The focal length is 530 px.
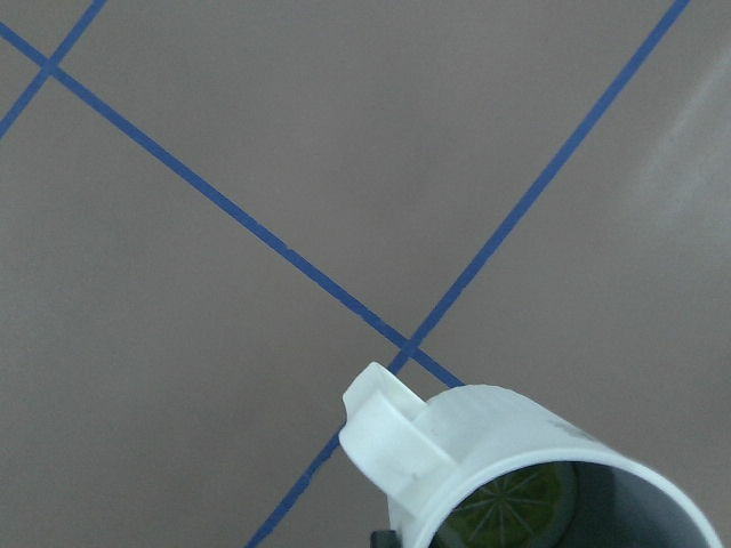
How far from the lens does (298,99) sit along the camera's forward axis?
0.45 meters

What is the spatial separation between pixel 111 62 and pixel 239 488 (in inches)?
15.07

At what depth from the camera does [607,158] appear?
438 millimetres

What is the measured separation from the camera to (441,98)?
0.45 metres

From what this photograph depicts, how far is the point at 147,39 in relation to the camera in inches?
18.07

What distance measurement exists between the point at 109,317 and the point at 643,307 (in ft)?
1.47

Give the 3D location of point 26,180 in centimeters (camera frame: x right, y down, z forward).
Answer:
(-29.6, -8.3, 46.1)

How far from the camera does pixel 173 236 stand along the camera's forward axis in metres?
0.45

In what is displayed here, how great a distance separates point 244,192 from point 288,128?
0.07 metres

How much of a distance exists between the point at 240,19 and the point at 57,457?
0.41 meters

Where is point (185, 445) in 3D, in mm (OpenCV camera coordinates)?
(-152, 144, 449)

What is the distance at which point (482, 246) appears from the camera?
1.448 ft

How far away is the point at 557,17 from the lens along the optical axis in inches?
17.41

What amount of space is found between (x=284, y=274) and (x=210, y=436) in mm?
151

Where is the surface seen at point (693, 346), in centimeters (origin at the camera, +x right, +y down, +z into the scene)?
(26.8, 5.7, 43.1)

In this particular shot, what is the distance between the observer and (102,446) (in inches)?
17.80

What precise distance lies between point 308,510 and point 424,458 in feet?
1.11

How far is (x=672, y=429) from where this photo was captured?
1.411ft

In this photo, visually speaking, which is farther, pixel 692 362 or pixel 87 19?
pixel 87 19
